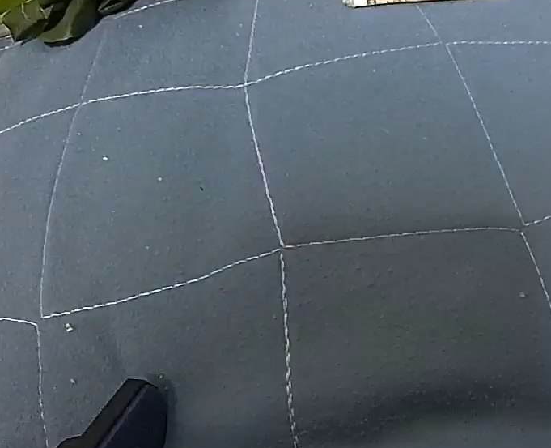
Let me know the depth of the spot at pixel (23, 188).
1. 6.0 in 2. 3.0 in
1. 6.0 in
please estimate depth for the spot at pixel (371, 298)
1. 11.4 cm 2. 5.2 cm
1. 11.4 cm
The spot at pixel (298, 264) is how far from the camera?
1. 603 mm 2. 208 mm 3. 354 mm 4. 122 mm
4. 122 mm
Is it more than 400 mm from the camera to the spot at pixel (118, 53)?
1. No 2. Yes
1. No
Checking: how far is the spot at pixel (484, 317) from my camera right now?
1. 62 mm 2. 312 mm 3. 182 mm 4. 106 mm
4. 106 mm
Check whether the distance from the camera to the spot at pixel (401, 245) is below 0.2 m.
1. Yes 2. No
1. Yes
